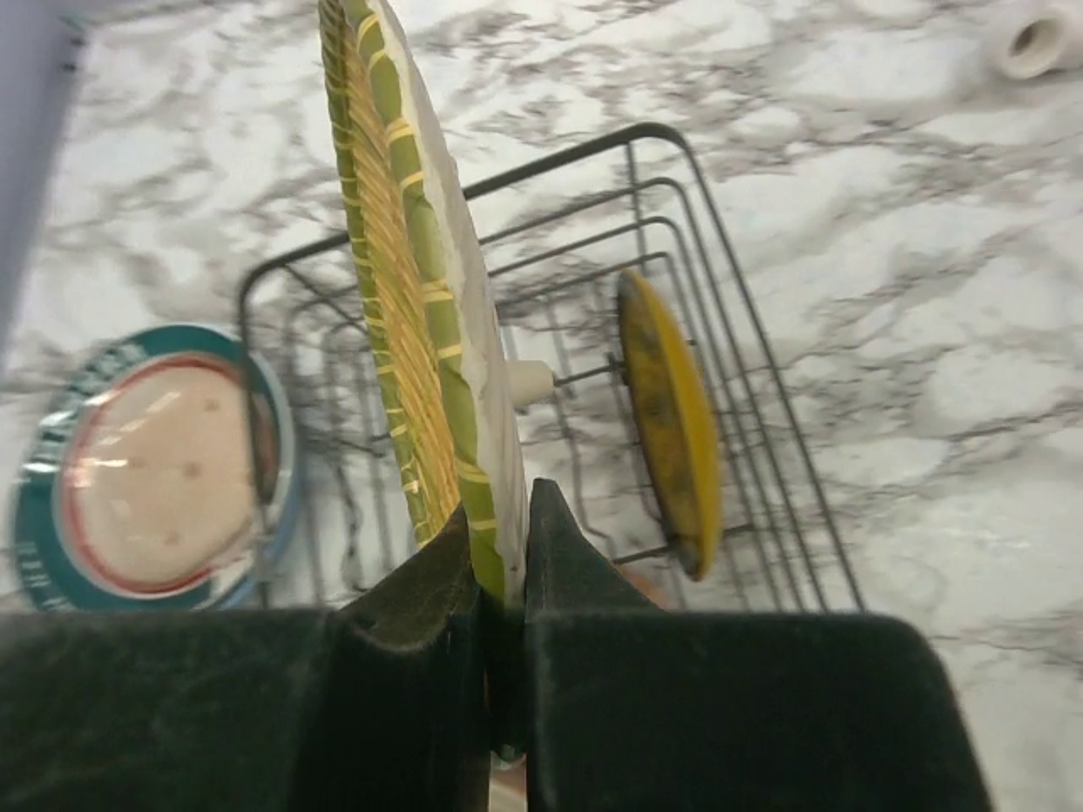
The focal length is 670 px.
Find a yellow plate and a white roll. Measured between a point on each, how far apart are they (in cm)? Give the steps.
Yellow plate: at (689, 511), depth ≈ 27.5 cm
White roll: at (1033, 38), depth ≈ 36.1 cm
Difference in the image plane ≈ 32.3 cm
Depth difference = 36.1 − 27.5 = 8.6 cm
Total distance = √(difference in the image plane² + depth difference²) = √(32.3² + 8.6²) = 33.4 cm
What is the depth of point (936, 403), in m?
0.36
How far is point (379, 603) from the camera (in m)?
0.08
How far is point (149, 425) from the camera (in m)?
0.45
